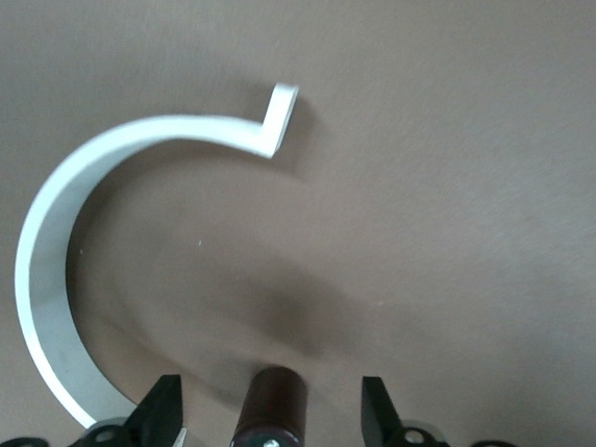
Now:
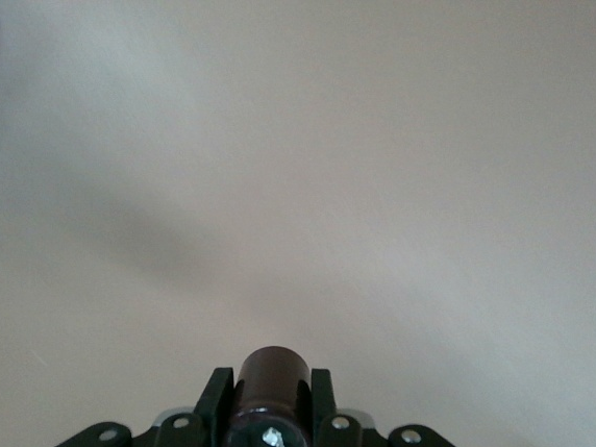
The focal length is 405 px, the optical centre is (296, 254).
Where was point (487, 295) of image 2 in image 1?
out of view
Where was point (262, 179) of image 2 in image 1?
out of view
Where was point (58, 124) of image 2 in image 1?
out of view
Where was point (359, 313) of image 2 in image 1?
out of view
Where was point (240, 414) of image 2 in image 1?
moved
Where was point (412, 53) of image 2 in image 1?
out of view
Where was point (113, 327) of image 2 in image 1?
out of view
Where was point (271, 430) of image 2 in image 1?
moved
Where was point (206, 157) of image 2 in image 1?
out of view
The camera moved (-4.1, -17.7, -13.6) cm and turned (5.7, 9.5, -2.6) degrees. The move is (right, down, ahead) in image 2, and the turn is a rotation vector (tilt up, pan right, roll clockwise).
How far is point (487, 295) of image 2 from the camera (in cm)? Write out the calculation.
In image 1: out of view, so can't triangulate
Depth ≈ 29.8 cm
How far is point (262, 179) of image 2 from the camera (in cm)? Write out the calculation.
In image 1: out of view, so can't triangulate
Depth ≈ 27.5 cm
